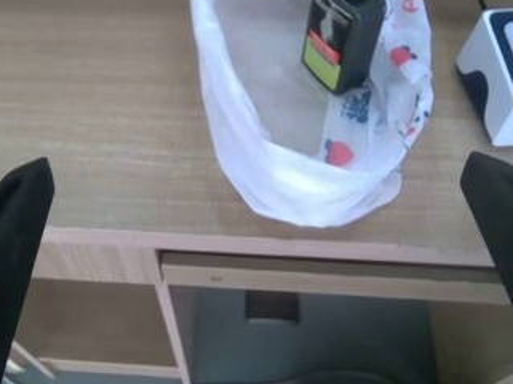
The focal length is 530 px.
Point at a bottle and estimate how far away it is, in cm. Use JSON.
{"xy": [345, 8], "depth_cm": 42.1}
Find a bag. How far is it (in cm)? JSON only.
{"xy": [345, 144], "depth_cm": 45.1}
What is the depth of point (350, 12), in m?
0.419
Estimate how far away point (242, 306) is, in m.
1.102
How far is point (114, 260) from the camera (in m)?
0.497
